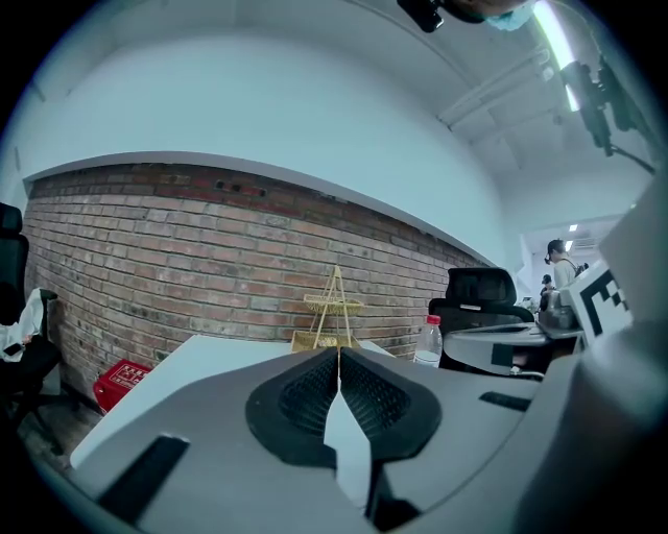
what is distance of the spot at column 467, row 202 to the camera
1057mm
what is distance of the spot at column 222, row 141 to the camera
418mm
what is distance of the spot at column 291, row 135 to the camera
518mm
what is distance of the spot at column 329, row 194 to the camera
673mm
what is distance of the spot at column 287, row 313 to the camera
630mm
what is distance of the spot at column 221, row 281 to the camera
537mm
